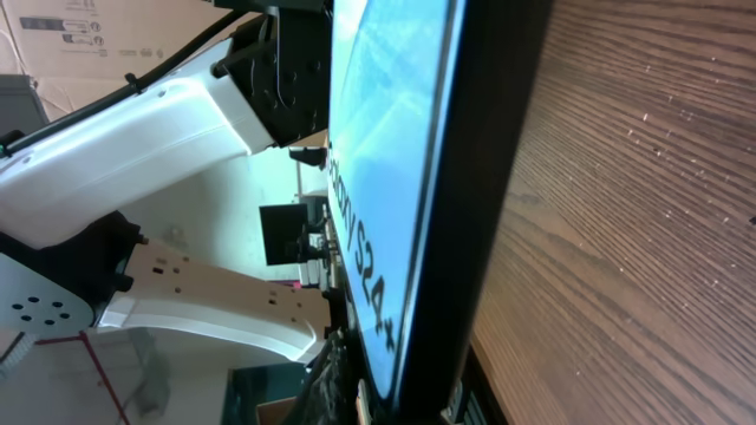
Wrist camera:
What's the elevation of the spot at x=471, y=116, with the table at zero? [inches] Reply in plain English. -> It's 5.8 in up.
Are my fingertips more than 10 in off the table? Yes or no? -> No.
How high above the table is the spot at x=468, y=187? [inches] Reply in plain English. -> It's 5.8 in up.
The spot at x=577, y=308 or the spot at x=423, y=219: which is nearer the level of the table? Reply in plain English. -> It's the spot at x=577, y=308.
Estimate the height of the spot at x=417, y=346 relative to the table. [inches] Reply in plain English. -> It's 6.0 in up.
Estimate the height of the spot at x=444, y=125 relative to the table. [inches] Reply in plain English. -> Its height is 5.9 in.
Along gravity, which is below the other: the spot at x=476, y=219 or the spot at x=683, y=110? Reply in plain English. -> It's the spot at x=683, y=110.
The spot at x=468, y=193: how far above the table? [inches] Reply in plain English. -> It's 5.8 in up.
